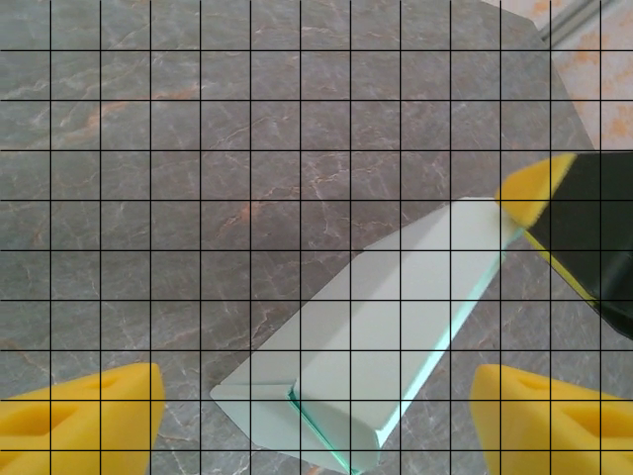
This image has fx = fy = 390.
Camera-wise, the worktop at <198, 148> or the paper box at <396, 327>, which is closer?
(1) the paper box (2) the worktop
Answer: 1
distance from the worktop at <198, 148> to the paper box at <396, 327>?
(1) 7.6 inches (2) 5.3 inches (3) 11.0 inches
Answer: 1
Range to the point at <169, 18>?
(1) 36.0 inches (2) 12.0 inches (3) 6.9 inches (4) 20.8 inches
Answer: 2
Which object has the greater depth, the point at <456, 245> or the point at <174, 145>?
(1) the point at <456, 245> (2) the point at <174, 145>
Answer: 2
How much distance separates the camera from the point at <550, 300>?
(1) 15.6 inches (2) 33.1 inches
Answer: 1
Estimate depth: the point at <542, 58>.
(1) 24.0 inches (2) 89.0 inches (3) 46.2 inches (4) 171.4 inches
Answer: 1
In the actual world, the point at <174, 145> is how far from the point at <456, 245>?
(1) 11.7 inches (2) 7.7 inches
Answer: 2
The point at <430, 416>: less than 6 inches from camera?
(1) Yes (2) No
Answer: 2
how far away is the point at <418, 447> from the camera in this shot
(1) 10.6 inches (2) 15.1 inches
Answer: 1
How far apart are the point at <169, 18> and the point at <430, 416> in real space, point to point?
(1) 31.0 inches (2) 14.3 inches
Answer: 2
